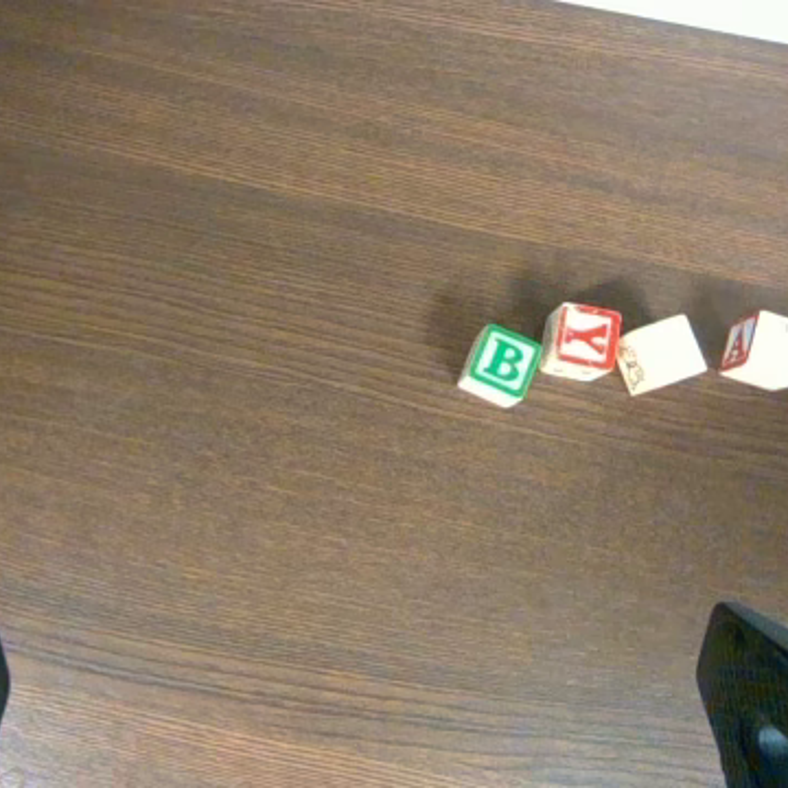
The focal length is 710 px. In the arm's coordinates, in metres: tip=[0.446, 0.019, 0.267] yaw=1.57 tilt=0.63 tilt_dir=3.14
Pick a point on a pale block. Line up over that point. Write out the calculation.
Pale block: pixel (659, 353)
Where the gripper would land: (352, 554)
Offset right in the image ~ 0.151 m
Offset up in the image ~ 0.099 m
Image right, in the arm's axes = (cos(yaw), sin(yaw)) = (cos(1.57), sin(1.57)) = (0.001, 1.000)
Image up, in the arm's axes = (-sin(yaw), cos(yaw)) = (-1.000, 0.001)
Move = offset right * image right + offset up * image up = 0.151 * (0.001, 1.000) + 0.099 * (-1.000, 0.001) = (-0.099, 0.151) m
New position = tip + move = (0.446, 0.019) + (-0.099, 0.151) = (0.347, 0.170) m
Distance to move = sqrt((-0.099)**2 + 0.151**2) = 0.181 m
Lined up before moving (within 0.02 m)? 0.181 >= 0.02, so no
